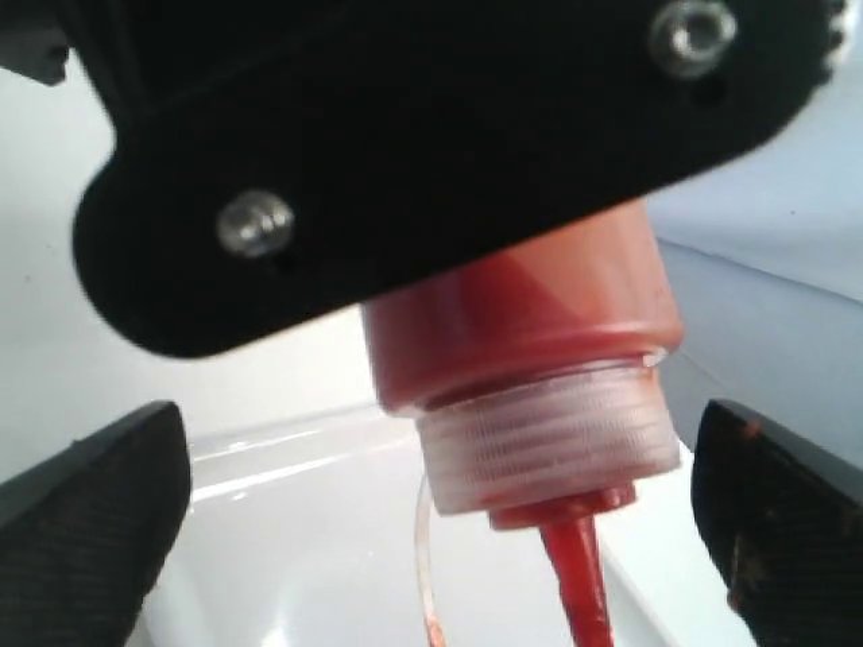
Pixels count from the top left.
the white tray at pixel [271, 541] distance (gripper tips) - 174 millimetres
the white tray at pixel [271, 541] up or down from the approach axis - down
